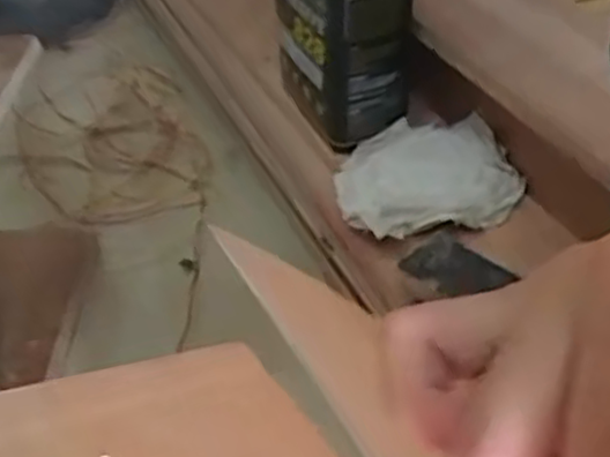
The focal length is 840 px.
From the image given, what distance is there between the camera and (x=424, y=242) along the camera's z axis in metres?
0.74

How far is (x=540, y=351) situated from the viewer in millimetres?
146

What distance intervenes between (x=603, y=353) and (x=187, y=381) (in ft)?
1.00

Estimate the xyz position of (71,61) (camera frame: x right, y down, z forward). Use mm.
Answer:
(-372, -265, 1347)

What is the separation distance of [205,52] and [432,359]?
3.178ft

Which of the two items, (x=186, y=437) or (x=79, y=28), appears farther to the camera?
(x=79, y=28)

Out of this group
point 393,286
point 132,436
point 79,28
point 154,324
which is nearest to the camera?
point 132,436

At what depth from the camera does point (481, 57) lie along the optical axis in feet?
2.83

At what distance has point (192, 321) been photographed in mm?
985

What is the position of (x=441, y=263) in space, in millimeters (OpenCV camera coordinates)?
(117, 30, 715)

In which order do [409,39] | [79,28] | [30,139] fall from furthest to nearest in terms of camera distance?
[79,28] > [30,139] > [409,39]

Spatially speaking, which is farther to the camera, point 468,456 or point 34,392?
point 34,392

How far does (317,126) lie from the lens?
0.87 m

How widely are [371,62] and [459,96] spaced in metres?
0.11

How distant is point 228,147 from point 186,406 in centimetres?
81.7

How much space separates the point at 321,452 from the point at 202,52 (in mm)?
786

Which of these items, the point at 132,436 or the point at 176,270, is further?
the point at 176,270

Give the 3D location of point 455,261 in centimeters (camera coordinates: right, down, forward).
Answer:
(12.9, 2.8, 71.6)

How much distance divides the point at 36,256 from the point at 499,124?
0.55 meters

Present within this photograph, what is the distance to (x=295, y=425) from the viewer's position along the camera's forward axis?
40.9cm

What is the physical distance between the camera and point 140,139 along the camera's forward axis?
1.23 metres

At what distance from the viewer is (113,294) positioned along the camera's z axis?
983mm

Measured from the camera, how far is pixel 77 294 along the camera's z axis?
3.194 feet
